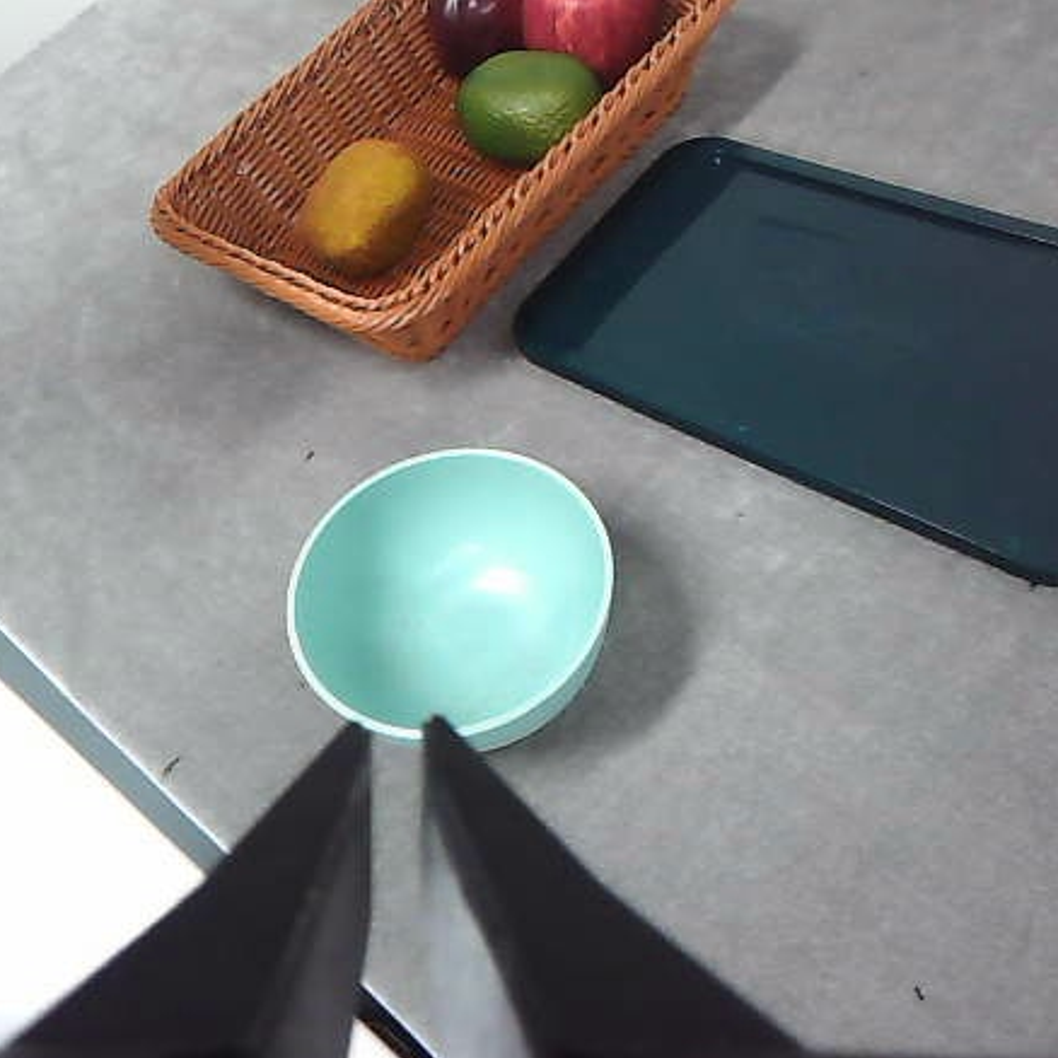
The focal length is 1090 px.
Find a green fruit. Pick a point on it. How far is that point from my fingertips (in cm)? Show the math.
Where the fingertips would meet: pixel (400, 756), depth ≈ 12.3 cm
Green fruit: pixel (527, 105), depth ≈ 53.6 cm
Forward = object depth − fingertip depth = 53.6 − 12.3 = 41.3 cm
Right of the fingertips ≈ 6.6 cm
Down from the fingertips ≈ -22.1 cm
Distance = √(forward² + right² + down²) = √(41.3² + 6.6² + (-22.1)²) = 47.3 cm
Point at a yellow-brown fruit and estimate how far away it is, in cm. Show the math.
Location: (368, 206)
Edges: (328, 265), (408, 150)
Size in pixels = √((408 − 328)² + (265 − 150)²) = 140 px
Physical size ≈ 6.8 cm
Distance = focal length × physical size ÷ size in pixels = 1090 × 6.8 ÷ 140 = 52.9 cm
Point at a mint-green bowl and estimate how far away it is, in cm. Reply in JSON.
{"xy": [450, 593], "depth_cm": 43.0}
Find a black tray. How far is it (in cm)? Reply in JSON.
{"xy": [856, 341], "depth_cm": 46.4}
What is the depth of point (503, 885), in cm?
8.5
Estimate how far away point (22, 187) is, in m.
0.721
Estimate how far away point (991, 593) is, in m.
0.389
